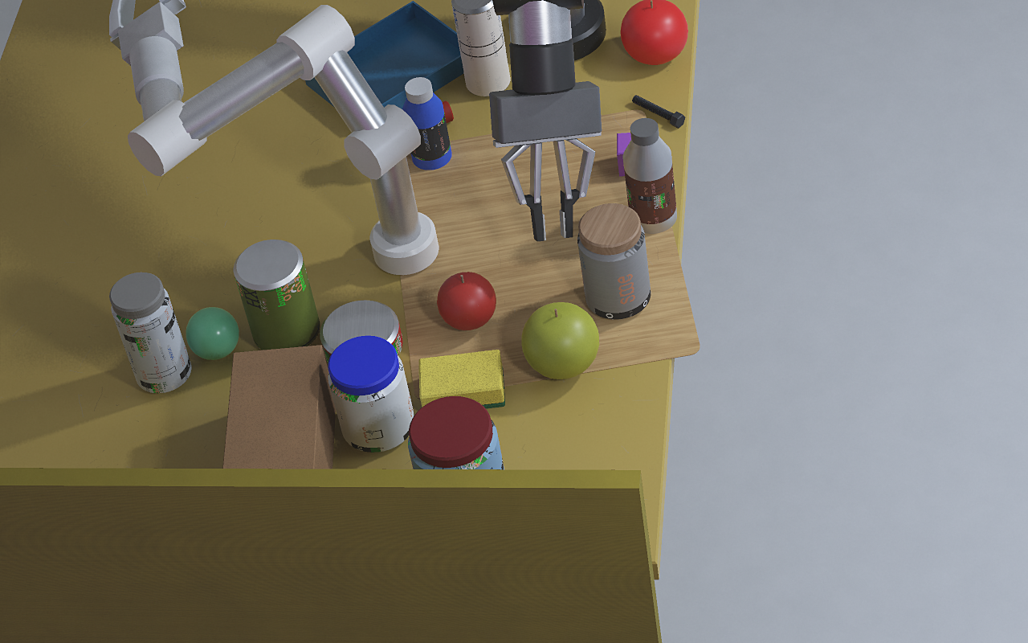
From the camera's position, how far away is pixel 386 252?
2.54 meters

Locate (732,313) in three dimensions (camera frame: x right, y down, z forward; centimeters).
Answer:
(31.3, -1.2, 334.7)

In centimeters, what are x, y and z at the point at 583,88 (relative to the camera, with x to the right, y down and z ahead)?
(7.1, -23.8, 238.9)

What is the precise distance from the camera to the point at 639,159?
2487 millimetres

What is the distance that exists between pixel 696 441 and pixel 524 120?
0.92 meters

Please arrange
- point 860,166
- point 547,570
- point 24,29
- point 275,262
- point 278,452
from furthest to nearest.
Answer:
point 860,166
point 24,29
point 275,262
point 278,452
point 547,570

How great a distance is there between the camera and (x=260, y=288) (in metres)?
2.42

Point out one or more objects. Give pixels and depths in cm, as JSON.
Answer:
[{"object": "ball", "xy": [212, 333], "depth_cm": 246.9}, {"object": "jar", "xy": [370, 394], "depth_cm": 232.6}]

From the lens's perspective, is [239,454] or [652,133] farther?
[652,133]

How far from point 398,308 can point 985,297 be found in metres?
1.11

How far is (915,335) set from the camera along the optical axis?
3.28 meters

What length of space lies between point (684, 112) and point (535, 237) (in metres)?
0.34

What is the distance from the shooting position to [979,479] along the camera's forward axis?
309.3 cm

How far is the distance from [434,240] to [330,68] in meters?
0.25

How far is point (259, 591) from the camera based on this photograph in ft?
7.09

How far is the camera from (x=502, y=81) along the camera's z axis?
2732 mm

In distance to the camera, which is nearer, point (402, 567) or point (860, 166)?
point (402, 567)

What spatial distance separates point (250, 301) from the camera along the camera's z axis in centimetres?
244.3
